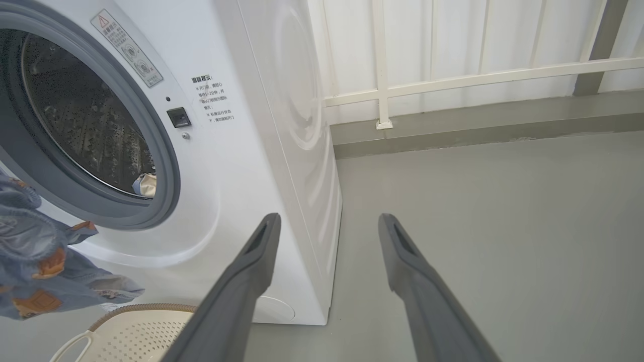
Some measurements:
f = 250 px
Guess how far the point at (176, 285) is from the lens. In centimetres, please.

45.7

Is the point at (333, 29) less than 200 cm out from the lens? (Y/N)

Y

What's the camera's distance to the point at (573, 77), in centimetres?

97.5

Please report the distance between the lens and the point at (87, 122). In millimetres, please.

525

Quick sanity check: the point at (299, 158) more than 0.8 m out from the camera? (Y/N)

N

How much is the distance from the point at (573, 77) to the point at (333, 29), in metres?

1.021

